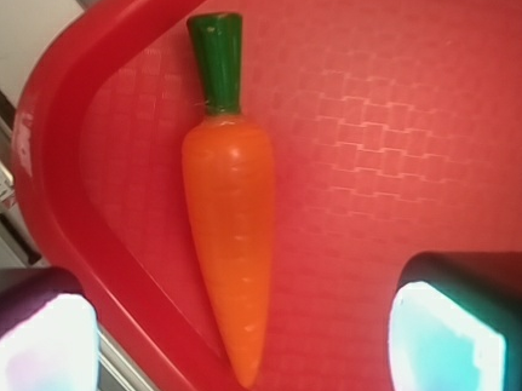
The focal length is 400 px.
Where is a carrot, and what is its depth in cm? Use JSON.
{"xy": [227, 150], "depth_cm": 11.7}
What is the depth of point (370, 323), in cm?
15.1
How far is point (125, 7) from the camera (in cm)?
12.3
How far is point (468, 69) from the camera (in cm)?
14.3
